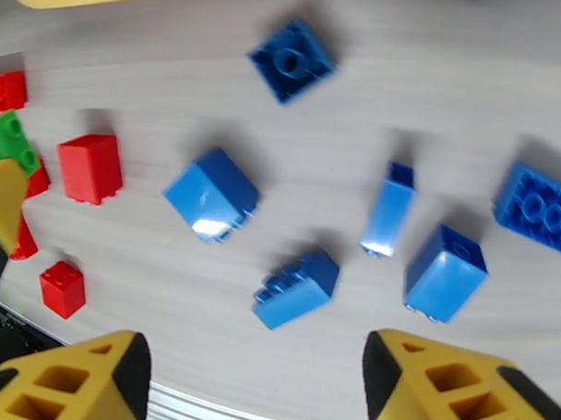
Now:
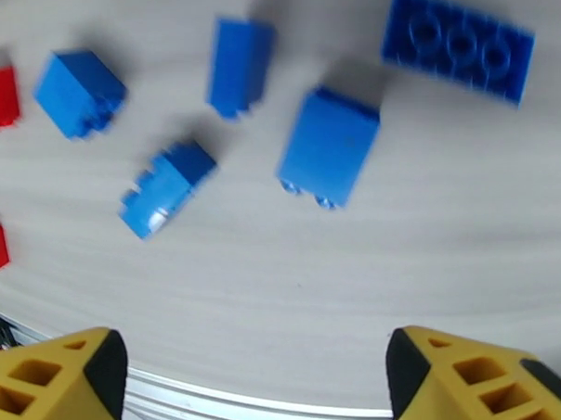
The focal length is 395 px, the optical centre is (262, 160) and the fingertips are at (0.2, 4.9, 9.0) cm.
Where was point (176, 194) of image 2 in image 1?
[317, 304]
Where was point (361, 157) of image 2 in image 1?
[468, 294]
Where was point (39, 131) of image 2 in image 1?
[144, 204]
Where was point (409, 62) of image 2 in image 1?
[515, 225]
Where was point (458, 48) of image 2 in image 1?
[549, 218]
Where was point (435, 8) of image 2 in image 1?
[544, 189]
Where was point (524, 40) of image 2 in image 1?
out of view
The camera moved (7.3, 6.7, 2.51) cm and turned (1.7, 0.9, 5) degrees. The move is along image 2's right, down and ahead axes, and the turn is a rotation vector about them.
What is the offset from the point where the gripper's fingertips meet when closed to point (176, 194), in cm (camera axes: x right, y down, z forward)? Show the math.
Match in image 1: (317, 304)
Lens distortion: small
Without the rotation = (317, 304) rotated by (-1.7, -0.9, -5) degrees = (324, 312)
Shift in x = 324 - 176 = 148 px
Pixels from centre = 324 - 262 = 62 px
Depth = (focal length · move right - pixels from centre · move ahead) / shift = (395 · 7.3 - 62 · 2.51) / 148 = (2883.5 - 155.62) / 148 = 2727.88 / 148 = 18.4 cm
Right of the camera = (x - centre x) · depth / focal length = (176 - 262) · 18.4 / 395 = -4.0 cm
Down from the camera = (y - centre y) · depth / focal length = (194 - 160) · 18.4 / 395 = 1.6 cm
Offset = (right, down, depth) - fingertips = (-4.0, 1.6, 18.4) - (0.2, 4.9, 9.0) = (-4.2, -3.3, 9.4) cm
If I closed now, would that point be between the fingertips? no
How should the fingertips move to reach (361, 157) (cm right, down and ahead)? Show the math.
Match in image 1: (468, 294)
Lens distortion: too large to triangulate
Depth by eye ≈ 14.8 cm
Right of the camera = (x - centre x) · depth / focal length = (361 - 262) · 14.8 / 395 = 3.7 cm
Down from the camera = (y - centre y) · depth / focal length = (157 - 160) · 14.8 / 395 = -0.1 cm
Offset = (right, down, depth) - fingertips = (3.7, -0.1, 14.8) - (0.2, 4.9, 9.0) = (3.5, -5.0, 5.8) cm
If I closed now, would that point be between the fingertips? no
